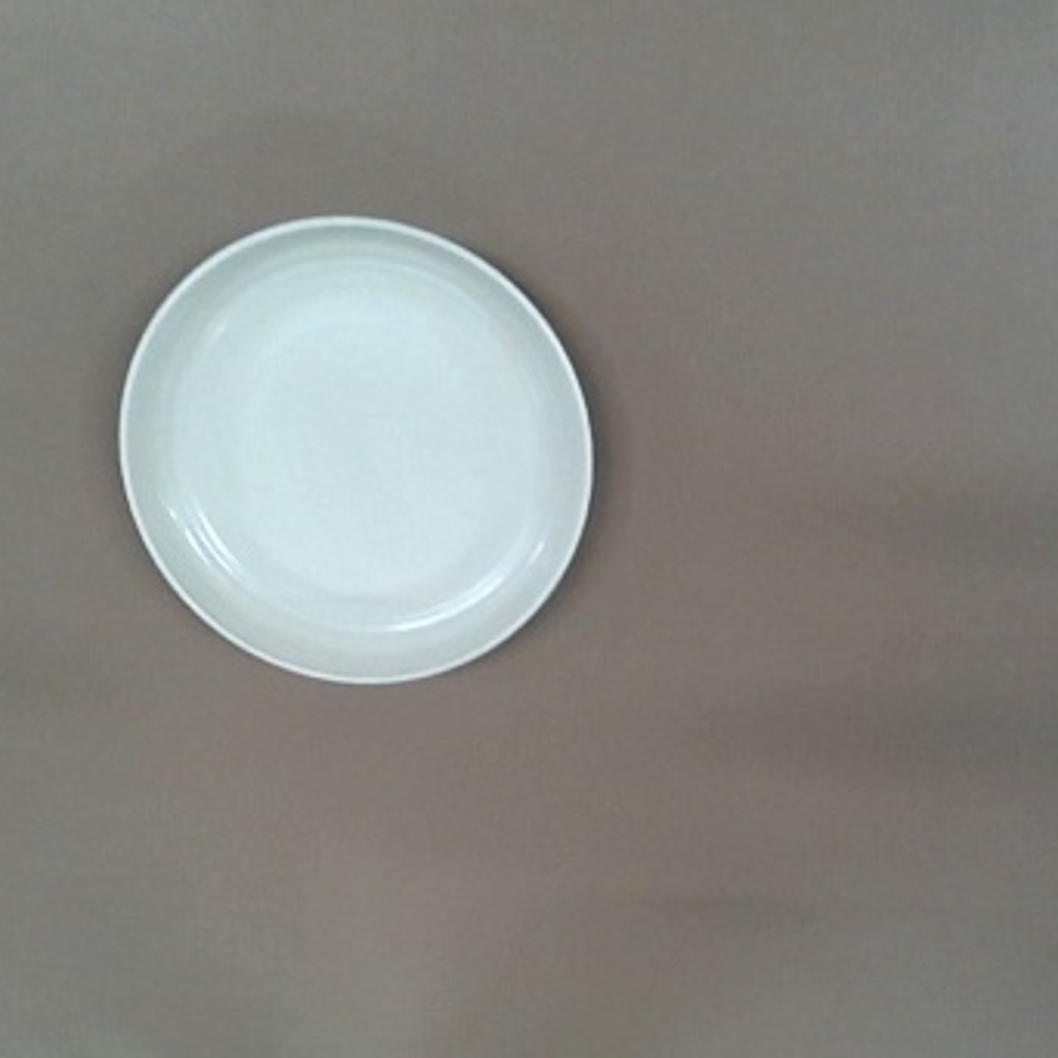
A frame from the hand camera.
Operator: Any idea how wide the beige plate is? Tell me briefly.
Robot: roughly 20.1 cm
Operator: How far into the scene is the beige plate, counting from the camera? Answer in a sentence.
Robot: It's 52.4 cm away.
